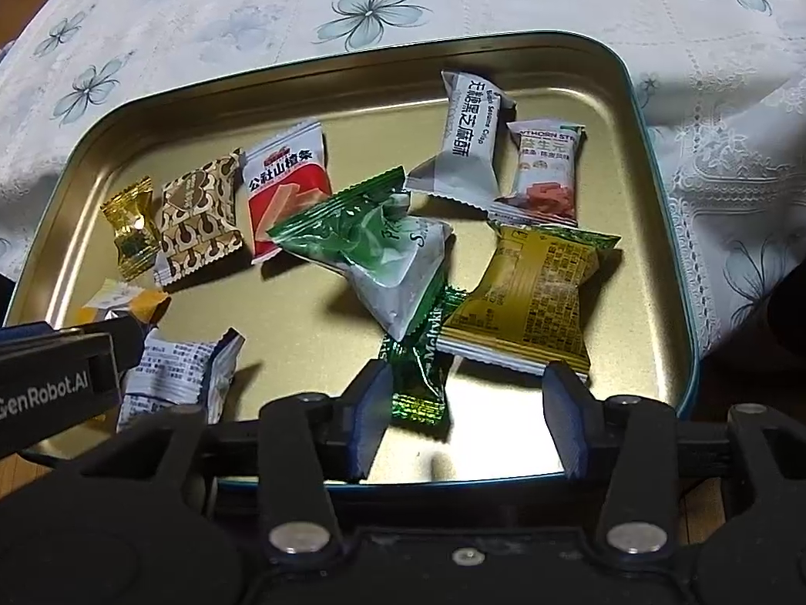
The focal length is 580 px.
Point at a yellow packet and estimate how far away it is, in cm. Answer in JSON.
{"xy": [520, 320], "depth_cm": 19.5}
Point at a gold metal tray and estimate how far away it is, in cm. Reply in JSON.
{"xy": [379, 104], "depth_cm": 29.8}
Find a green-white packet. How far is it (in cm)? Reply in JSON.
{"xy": [362, 233], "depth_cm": 21.9}
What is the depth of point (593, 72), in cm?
27.3
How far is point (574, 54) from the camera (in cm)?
27.3
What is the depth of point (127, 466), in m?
0.07
